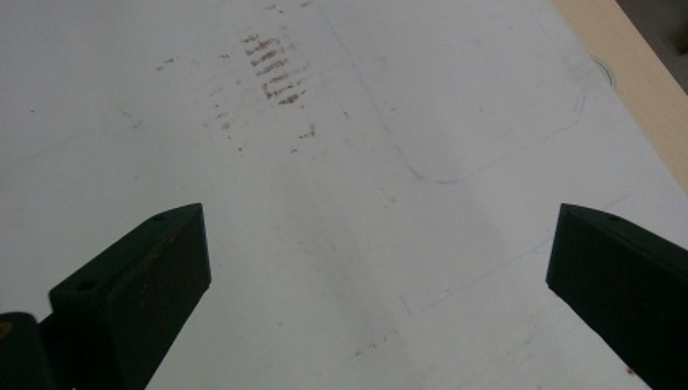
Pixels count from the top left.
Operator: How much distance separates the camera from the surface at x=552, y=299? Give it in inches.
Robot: It's roughly 10.2 inches from the lens.
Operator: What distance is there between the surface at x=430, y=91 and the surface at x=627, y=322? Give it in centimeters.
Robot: It comes to 25.1 centimeters.
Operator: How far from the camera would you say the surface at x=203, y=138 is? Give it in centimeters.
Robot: About 27.3 centimeters.
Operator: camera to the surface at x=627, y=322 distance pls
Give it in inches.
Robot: It's 2.9 inches away.
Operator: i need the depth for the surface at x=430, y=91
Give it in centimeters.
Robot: 29.7 centimeters from the camera.
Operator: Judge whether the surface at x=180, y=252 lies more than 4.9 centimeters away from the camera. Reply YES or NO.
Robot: YES.
